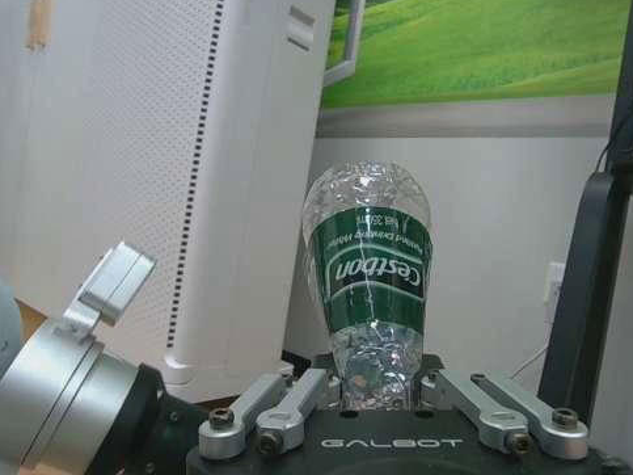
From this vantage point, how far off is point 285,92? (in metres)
Approx. 1.077 m
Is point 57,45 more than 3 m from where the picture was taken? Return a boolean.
False
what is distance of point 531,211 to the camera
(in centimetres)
Approx. 104.8 cm
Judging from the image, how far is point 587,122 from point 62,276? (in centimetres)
Approx. 129.1 cm
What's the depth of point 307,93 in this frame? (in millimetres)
Approx. 1125 mm
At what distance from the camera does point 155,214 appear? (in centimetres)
Approx. 104.2 cm
